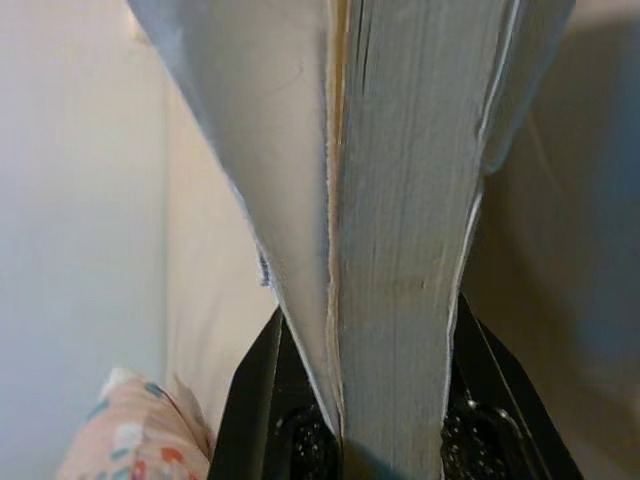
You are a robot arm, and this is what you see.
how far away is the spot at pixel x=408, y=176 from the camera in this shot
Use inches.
around 2 in
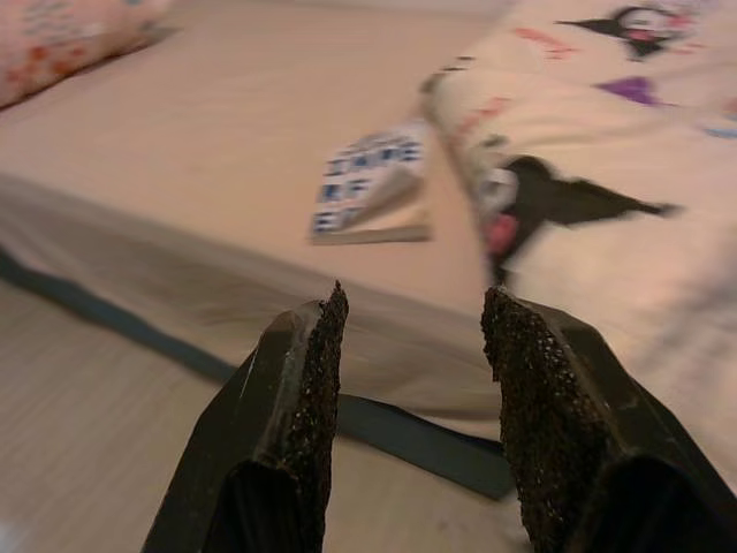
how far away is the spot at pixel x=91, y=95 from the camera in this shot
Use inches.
around 37 in
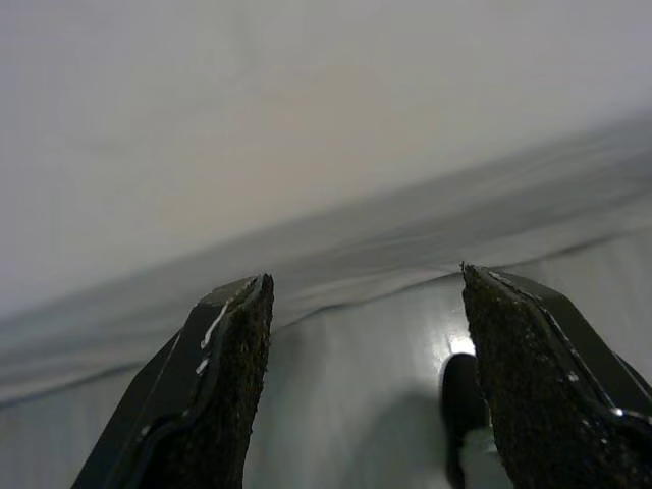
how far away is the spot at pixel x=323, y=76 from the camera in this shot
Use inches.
around 11 in
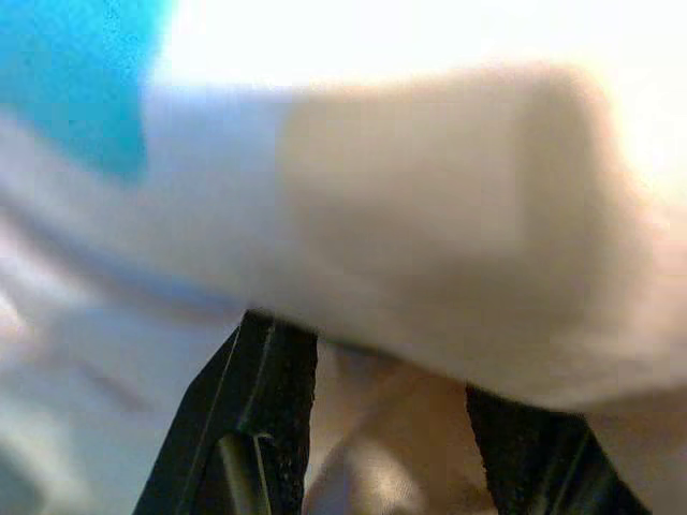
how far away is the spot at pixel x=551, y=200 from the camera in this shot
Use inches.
around 3 in
